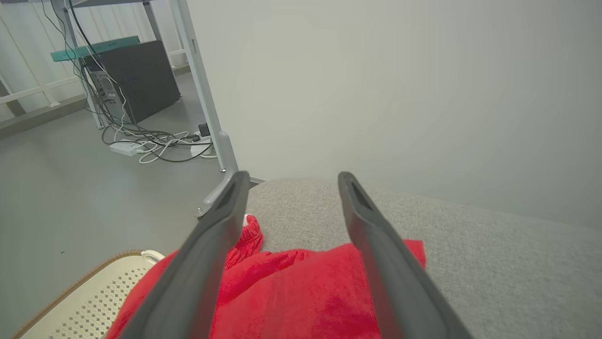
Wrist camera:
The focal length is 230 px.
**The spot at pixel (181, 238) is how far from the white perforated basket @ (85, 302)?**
Around 28.9 cm.

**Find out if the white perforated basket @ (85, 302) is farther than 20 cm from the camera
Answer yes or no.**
Yes.

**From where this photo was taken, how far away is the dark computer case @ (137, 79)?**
Around 145.2 cm.

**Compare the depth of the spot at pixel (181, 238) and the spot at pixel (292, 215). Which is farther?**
The spot at pixel (181, 238).

